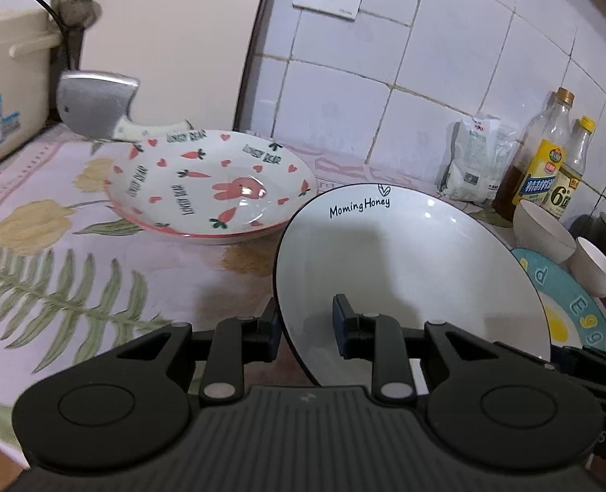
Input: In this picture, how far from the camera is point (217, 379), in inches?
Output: 2.6 inches
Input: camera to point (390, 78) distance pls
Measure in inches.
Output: 14.5 inches
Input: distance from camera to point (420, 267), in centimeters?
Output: 20.8 centimeters
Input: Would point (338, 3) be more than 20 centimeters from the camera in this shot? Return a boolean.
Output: True
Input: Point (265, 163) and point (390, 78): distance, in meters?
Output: 0.222 meters
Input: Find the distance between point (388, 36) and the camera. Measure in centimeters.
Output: 32.8 centimeters
